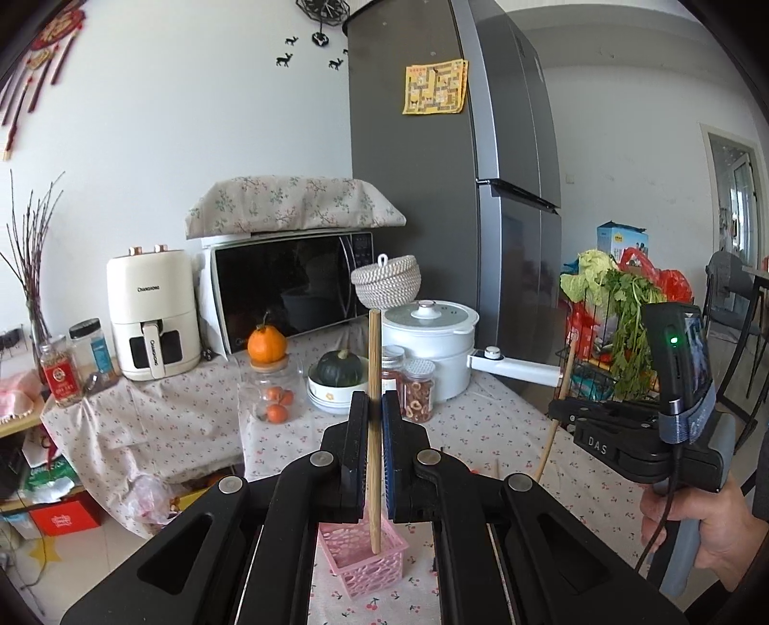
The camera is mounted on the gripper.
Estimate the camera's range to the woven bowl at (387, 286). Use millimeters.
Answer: 676
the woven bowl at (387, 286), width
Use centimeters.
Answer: 16.4
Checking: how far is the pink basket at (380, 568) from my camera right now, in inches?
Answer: 8.8
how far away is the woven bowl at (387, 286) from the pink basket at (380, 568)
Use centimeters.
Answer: 56.2
